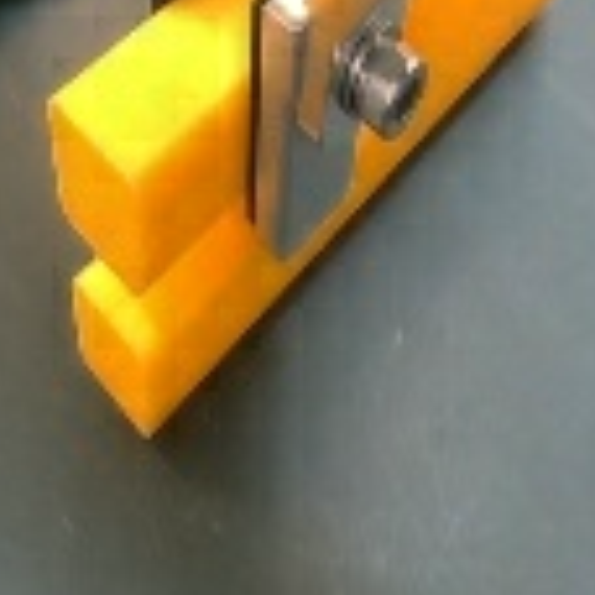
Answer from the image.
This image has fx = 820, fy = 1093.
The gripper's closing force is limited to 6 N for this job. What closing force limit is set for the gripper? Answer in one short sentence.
The closing force limit is 6 N.
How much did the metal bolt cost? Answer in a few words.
Can't tell from the photo.
the depth at the spot at <461, 86>?
8.2 in
The spot seen at <206, 169> — depth?
5.7 in
Tell me the distance between the camera and the spot at <185, 237>.
6.0 in
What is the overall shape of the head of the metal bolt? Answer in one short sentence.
The bolt's head is roughly cylindrical.
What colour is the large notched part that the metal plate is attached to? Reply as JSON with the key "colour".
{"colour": "yellow-orange"}
How far from the spot at <148, 488> is the spot at <461, 86>?
4.3 in
